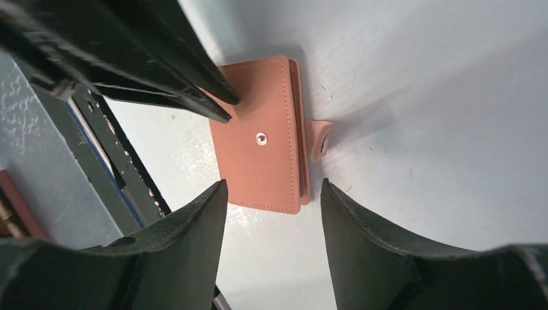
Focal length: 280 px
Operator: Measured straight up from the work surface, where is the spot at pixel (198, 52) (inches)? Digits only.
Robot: 2.0
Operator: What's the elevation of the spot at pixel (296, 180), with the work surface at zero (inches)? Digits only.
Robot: 0.8
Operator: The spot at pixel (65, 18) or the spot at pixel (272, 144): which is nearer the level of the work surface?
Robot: spot at pixel (272, 144)
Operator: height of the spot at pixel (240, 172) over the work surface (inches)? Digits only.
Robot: 0.7
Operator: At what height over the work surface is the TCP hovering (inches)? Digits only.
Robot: 2.2
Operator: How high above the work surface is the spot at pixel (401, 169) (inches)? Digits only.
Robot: 0.0
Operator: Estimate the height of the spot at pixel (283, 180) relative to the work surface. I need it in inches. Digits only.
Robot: 0.8
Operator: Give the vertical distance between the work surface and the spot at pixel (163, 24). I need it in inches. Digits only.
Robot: 2.8
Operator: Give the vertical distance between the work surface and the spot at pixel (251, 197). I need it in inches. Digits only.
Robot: 0.9
